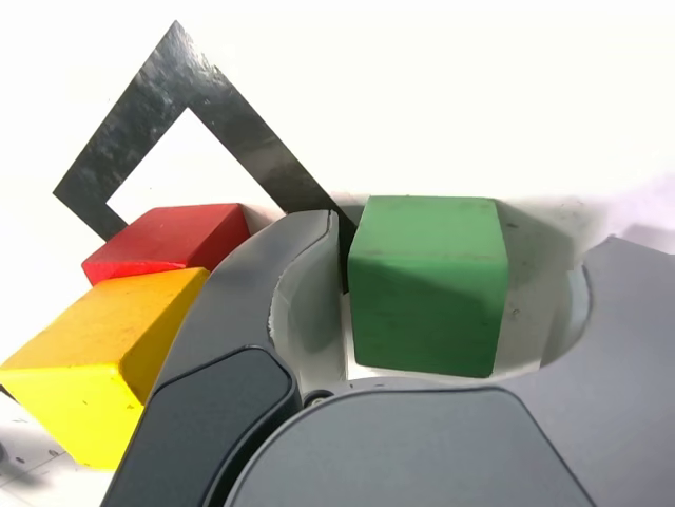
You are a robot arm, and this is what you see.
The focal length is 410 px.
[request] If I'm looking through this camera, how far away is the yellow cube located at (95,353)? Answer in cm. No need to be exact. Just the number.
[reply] 9
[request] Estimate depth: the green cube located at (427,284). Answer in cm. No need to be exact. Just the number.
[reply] 11
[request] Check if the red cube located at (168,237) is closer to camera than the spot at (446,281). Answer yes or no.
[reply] No.
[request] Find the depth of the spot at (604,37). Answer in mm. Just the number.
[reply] 101
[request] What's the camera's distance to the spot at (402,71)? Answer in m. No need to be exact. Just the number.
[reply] 0.12
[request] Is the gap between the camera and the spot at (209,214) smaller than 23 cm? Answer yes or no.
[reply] Yes.
